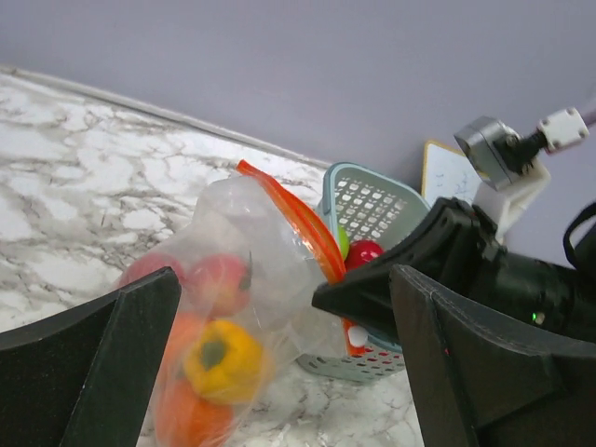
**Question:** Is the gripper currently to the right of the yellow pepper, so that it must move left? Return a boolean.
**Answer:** True

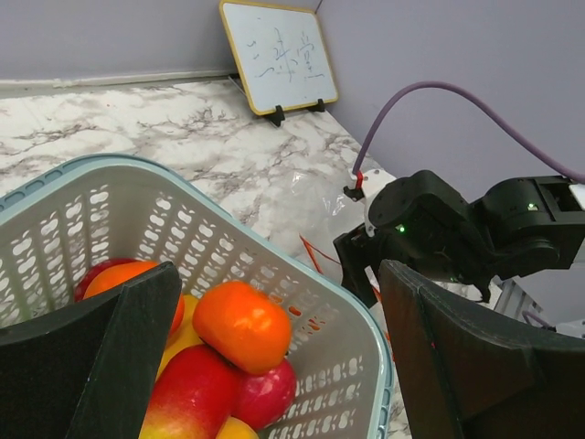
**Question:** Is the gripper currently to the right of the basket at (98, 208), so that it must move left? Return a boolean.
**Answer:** True

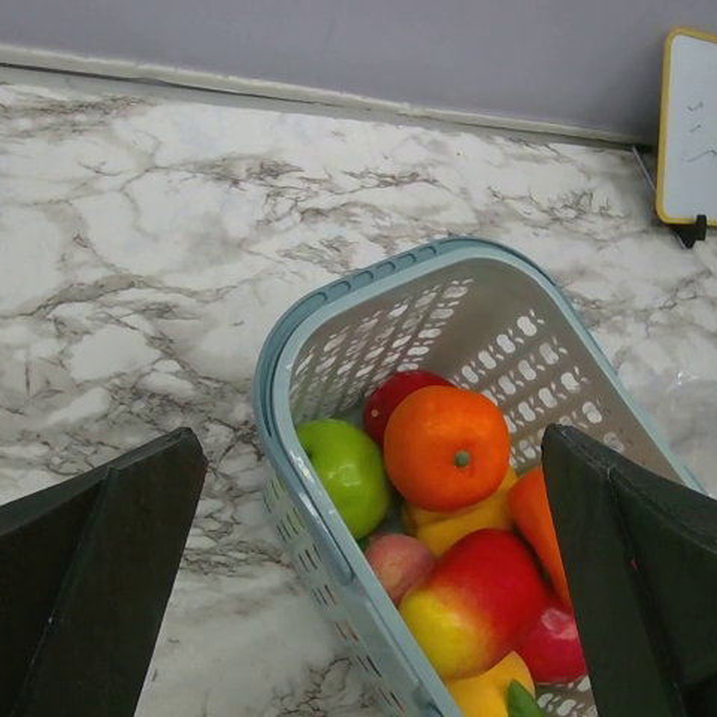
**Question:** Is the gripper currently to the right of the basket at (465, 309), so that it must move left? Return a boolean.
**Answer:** False

